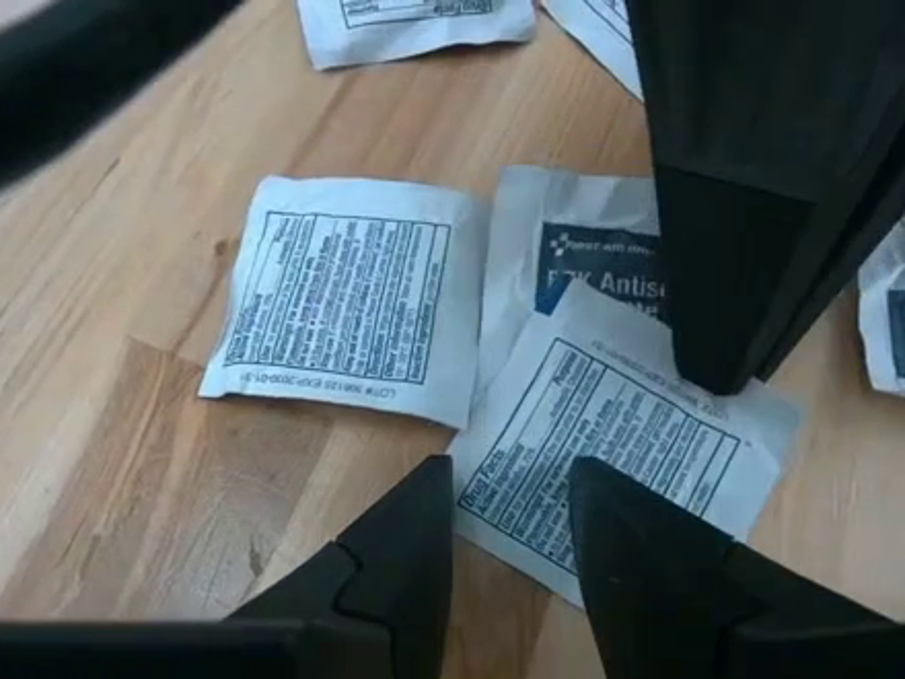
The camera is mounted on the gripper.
Forward distance along the tool axis, fingertips to the thin white packet at (360, 31)? (Unit: meters) A rough figure will do. Answer in JSON.
=> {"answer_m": 0.06}
to point at the thin white packet at (360, 31) how must the gripper move in left right and up down
(Unit: meters) A rough figure will do. Answer in JSON. Use signs: + is right and down.
=> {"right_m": -0.03, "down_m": -0.08}
